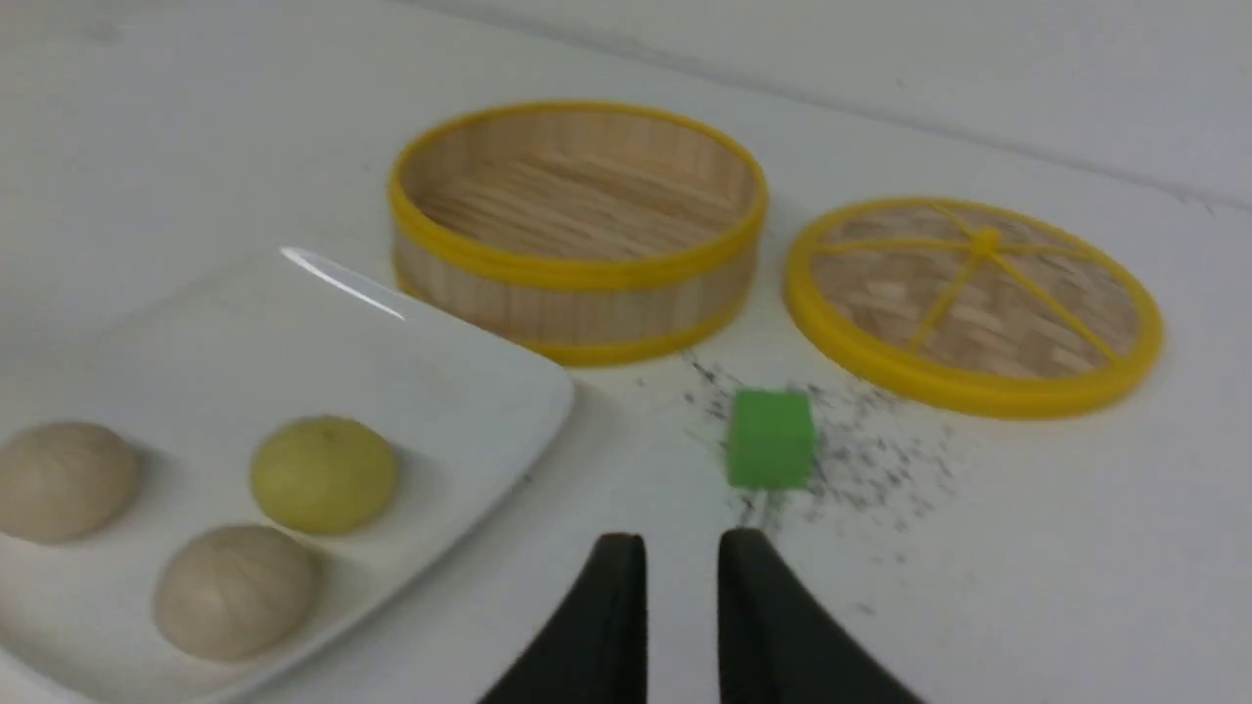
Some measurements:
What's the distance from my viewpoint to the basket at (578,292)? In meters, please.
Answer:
0.446 meters.
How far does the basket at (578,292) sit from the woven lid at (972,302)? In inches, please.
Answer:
8.7 inches.
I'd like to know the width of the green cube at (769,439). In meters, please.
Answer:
0.040 meters.
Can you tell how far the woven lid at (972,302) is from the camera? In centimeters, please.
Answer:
49.6 centimeters.
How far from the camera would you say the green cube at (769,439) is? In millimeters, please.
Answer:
396 millimeters.
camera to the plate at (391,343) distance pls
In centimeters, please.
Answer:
47.2 centimeters.
